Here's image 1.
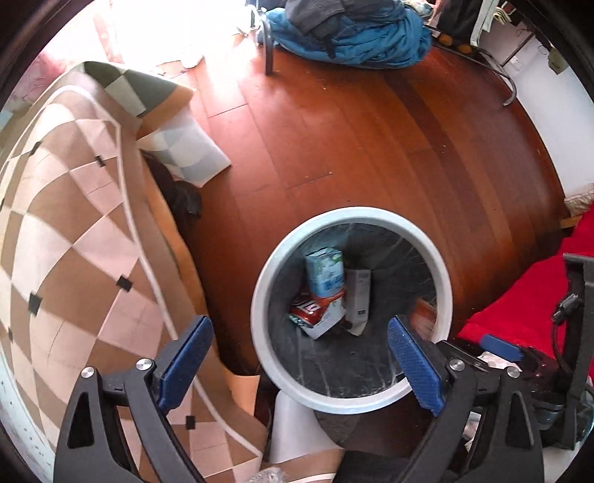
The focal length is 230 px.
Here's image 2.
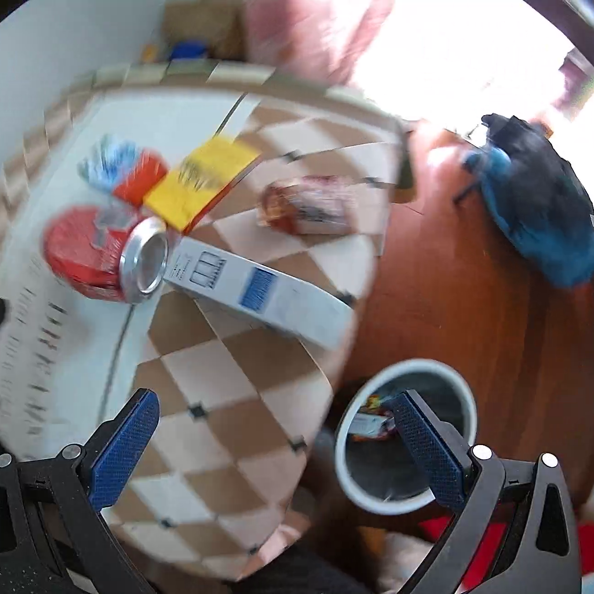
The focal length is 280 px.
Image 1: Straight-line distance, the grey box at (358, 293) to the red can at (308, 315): 10 cm.
